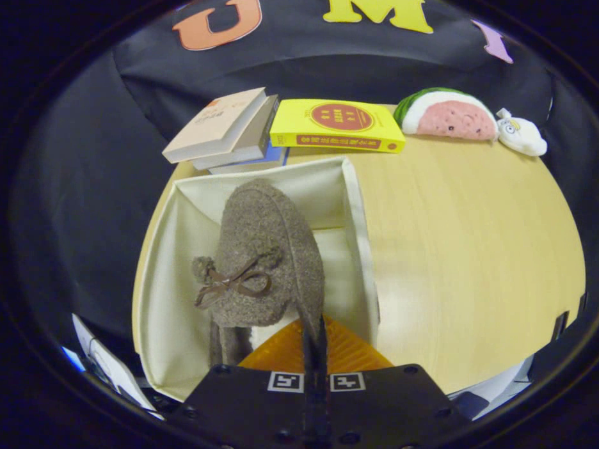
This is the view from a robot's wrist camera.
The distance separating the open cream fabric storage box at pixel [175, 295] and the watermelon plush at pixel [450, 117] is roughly 23 inches.
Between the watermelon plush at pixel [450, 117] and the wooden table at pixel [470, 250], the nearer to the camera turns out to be the wooden table.
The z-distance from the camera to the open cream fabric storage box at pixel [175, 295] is 7 inches.
